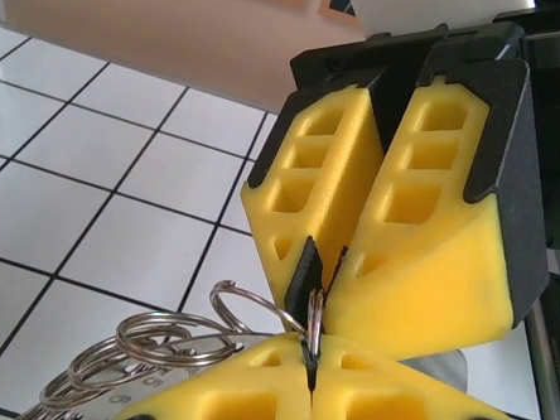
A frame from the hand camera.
Depth order question: does point <495, 419> come after point <44, 141> going away from the camera?
Answer:
No.
Point <178, 106> vs point <346, 337>: is the first one farther from the camera?
Answer:
Yes.
Which sits in front relative to the camera, point <179, 241> or point <206, 101>?
Answer:
point <179, 241>
Please give distance of point <44, 141> from point <266, 110>. Use centimetres. Leave out the unit.
Answer:
25
how far apart point <179, 241> and point <495, 419>
Use centimetres. Leave out the unit.
Answer:
40
